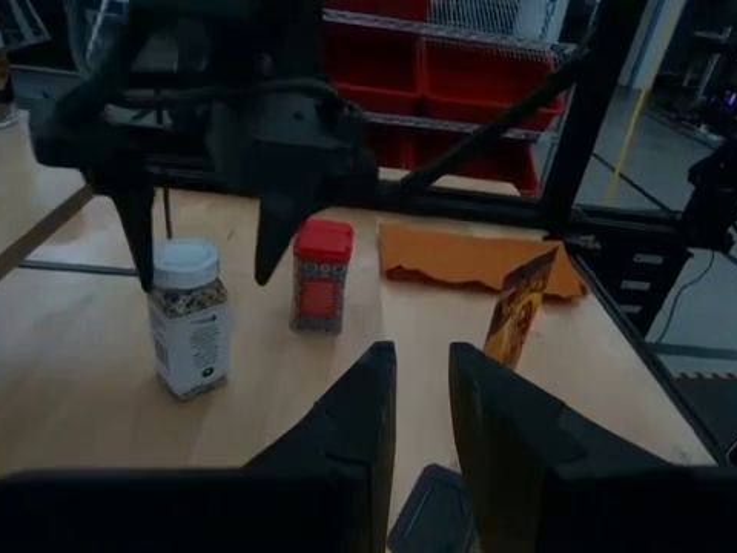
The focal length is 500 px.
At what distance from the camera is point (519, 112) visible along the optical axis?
0.632 m

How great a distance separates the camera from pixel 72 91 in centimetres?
22.3

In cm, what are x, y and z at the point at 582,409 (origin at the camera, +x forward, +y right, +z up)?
(38.6, 16.9, -10.5)

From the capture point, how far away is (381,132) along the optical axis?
6.582ft

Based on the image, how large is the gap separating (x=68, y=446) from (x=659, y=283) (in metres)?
0.751

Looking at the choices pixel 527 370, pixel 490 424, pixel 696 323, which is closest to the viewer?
pixel 490 424

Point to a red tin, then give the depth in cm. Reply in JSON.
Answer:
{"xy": [321, 275], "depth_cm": 40.0}

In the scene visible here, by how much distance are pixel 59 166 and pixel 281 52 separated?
115mm

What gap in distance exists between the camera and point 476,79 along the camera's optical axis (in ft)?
6.654

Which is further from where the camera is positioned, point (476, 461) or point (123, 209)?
point (123, 209)

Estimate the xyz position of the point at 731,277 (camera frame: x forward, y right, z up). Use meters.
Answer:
(2.479, 1.854, -0.004)

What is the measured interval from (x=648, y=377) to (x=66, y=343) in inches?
19.02

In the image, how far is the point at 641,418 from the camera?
38.4 centimetres

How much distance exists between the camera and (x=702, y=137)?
4510 mm

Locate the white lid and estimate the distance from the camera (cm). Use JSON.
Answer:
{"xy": [185, 263], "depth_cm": 30.6}

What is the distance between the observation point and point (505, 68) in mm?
2019

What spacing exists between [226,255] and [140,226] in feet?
0.848

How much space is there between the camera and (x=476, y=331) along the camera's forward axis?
0.460m

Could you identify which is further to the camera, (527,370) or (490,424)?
(527,370)
